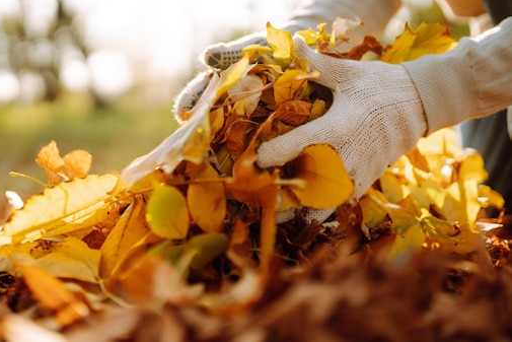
[request] Give the true size of the orange leaf at pixel (x=124, y=237) along its longest axis. I need it in m.
[reply] about 0.082 m
[request] What's the depth to the green leaf at pixel (x=167, y=213), in m?
[reply] about 0.767 m
[request] Give your best guess for how wide the green leaf at pixel (x=167, y=213) is. I need it in m.
[reply] about 0.039 m
[request] How much jaw opening does the brown leaf at pixel (x=51, y=162) require, in m?
[reply] about 0.028 m
